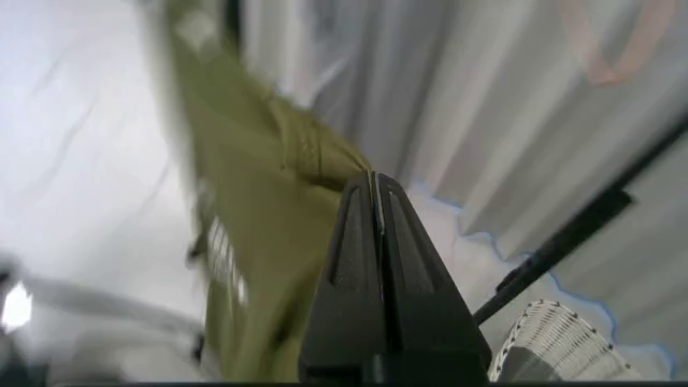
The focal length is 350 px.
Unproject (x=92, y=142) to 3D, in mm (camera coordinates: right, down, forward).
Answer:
(-947, -200, 1317)

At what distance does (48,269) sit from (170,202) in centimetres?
37.4

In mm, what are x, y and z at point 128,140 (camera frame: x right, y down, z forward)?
(-829, -213, 1348)

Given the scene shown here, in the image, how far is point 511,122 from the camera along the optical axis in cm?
108.6

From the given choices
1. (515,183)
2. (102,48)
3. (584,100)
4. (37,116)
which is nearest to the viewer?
(584,100)

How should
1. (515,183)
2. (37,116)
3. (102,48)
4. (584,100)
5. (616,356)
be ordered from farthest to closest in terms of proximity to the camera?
(102,48), (37,116), (515,183), (584,100), (616,356)

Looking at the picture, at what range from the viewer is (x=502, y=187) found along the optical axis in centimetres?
112.2

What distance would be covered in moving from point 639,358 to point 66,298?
5.703 feet

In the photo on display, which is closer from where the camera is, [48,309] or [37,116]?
[48,309]

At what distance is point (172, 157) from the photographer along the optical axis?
52.11 inches

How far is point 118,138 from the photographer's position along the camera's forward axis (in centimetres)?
134.9

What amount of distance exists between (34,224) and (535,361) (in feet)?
4.695

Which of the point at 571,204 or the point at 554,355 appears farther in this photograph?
the point at 571,204

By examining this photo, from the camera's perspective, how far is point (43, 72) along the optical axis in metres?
1.536

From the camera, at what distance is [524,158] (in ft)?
3.406

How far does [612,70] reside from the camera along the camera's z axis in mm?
828

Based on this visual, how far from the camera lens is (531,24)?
2.983 ft

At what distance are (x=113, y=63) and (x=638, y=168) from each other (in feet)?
6.599

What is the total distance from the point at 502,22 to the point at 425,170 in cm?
59.1

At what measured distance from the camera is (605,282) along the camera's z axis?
1127 millimetres

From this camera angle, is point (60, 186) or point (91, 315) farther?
point (60, 186)

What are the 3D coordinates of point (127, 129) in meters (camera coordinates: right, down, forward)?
(-0.858, -0.262, 1.387)

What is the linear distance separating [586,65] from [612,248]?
573 mm
